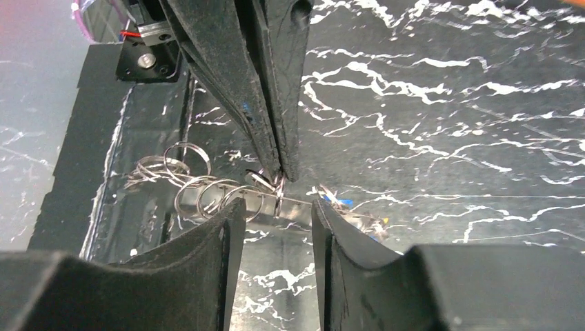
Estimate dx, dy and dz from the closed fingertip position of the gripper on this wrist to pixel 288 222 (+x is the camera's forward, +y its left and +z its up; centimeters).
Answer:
(12.8, -0.4, -3.2)

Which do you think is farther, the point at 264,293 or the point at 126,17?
the point at 126,17

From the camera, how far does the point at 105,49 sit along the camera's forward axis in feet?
1.163

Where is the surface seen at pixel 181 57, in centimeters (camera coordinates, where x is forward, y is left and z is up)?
(35.1, 13.1, 13.1)

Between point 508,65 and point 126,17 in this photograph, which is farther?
point 126,17

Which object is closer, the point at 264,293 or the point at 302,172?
the point at 264,293

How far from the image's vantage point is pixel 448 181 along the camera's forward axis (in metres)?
0.291

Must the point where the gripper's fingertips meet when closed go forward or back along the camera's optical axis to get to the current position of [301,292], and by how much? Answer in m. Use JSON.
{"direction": "forward", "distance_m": 0.104}

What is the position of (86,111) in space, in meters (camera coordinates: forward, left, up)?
(0.321, 0.224, 0.062)

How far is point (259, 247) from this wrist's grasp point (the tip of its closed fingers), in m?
0.131

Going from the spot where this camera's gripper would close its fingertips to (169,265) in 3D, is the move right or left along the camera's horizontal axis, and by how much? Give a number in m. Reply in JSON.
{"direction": "left", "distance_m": 0.019}

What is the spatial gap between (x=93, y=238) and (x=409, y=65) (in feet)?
1.226

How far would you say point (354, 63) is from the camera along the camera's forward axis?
0.346m

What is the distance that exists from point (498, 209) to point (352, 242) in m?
0.263

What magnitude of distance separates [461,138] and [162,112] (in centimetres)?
31.9

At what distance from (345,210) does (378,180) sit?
0.149 feet

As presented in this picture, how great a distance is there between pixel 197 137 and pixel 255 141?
19.8 cm

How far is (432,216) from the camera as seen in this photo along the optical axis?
0.278m

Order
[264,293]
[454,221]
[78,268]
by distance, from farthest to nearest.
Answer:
[454,221]
[264,293]
[78,268]

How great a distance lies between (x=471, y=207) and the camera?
0.281 metres

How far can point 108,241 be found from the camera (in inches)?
10.69

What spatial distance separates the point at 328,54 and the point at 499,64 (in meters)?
0.199

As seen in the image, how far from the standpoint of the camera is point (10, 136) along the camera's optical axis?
0.310 metres

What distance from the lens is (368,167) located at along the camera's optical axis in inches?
11.69

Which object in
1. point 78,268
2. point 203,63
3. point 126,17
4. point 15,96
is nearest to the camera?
point 78,268

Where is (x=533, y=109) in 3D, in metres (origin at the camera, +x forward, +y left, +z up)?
(0.322, -0.262, 0.064)

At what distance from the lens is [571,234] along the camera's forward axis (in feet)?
0.889
